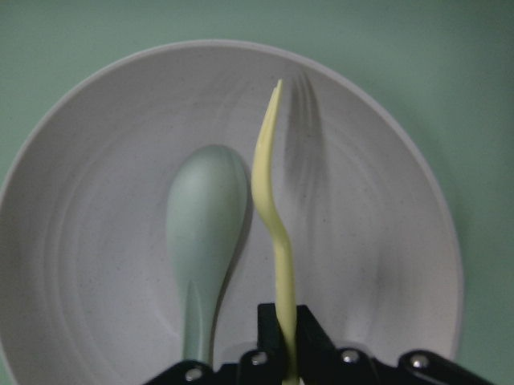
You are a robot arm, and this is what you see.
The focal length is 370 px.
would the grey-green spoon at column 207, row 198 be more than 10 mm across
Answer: Yes
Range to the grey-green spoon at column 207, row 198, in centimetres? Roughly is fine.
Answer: Approx. 15 cm
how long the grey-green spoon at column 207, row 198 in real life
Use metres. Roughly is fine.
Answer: Approx. 0.09 m
